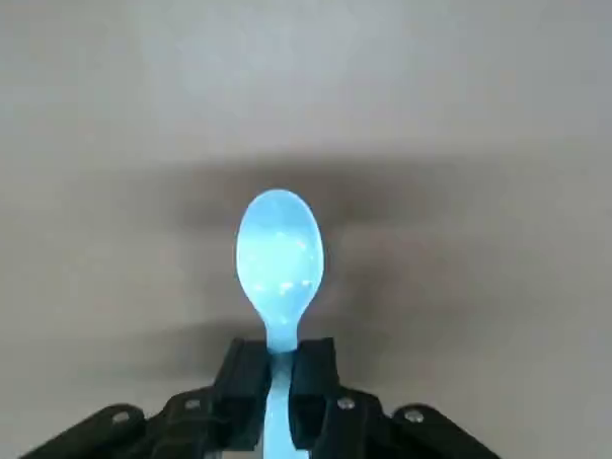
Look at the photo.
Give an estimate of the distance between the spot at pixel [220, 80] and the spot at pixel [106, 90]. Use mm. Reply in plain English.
It comes to 47 millimetres.
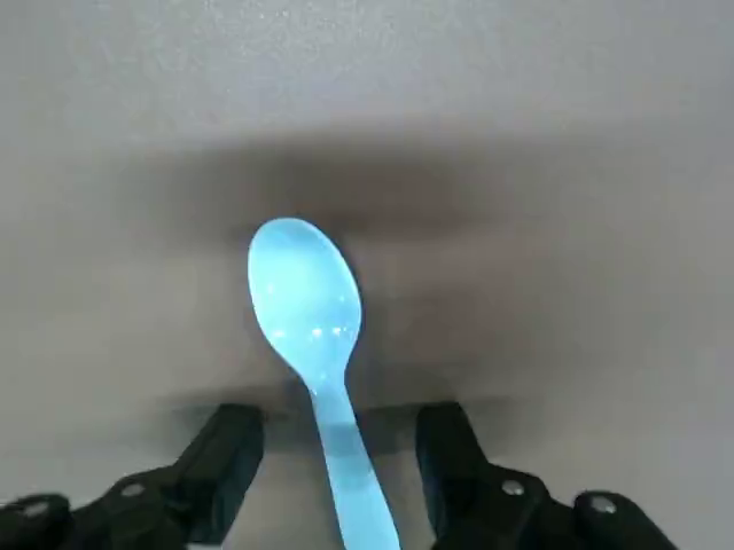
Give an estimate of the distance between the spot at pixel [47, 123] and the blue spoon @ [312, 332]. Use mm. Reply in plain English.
It comes to 92 millimetres.
